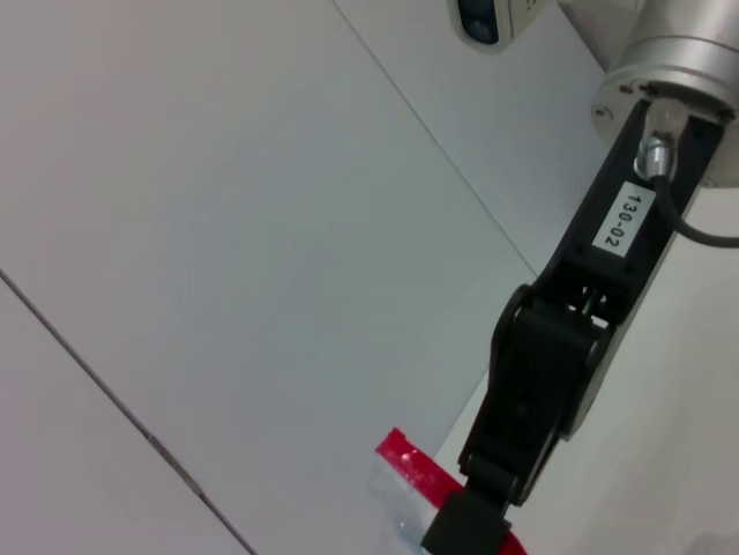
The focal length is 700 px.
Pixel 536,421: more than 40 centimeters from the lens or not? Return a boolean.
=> false
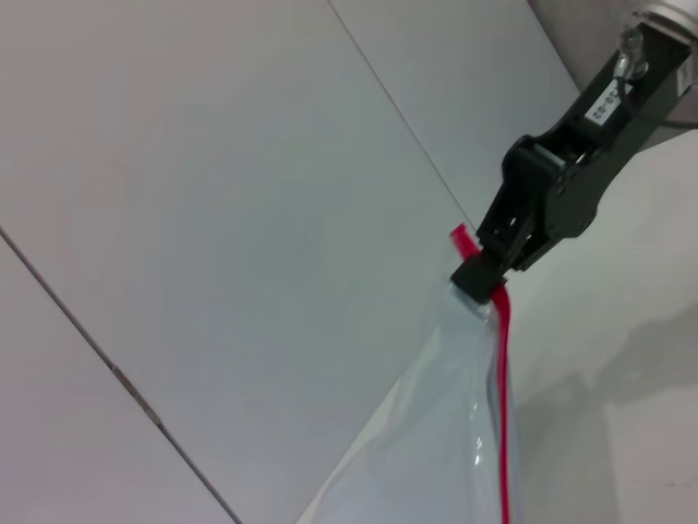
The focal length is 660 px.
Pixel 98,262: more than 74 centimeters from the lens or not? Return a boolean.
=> false
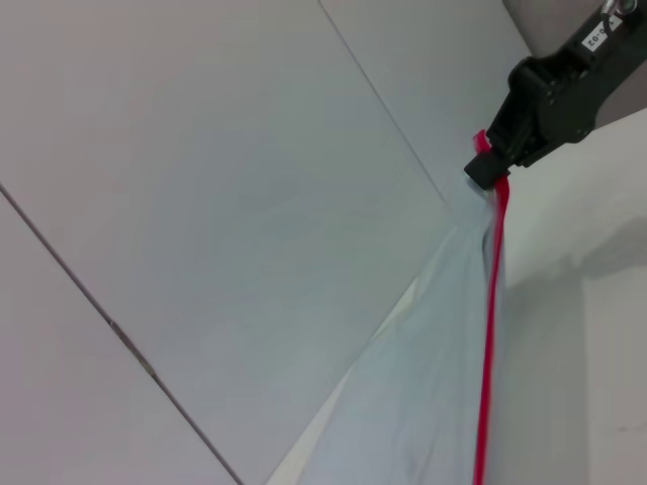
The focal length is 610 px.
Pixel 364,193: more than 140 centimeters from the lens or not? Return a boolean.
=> false
